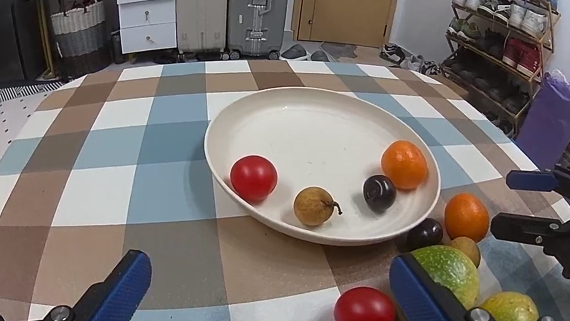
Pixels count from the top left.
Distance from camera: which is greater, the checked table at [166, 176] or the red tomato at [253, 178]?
the checked table
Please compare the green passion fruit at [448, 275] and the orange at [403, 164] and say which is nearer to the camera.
the green passion fruit
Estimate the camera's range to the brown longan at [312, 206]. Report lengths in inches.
7.8 inches
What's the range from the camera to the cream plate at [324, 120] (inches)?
12.8 inches
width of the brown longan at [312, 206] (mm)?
29 millimeters
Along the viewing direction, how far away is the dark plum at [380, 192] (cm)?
21.6 centimeters
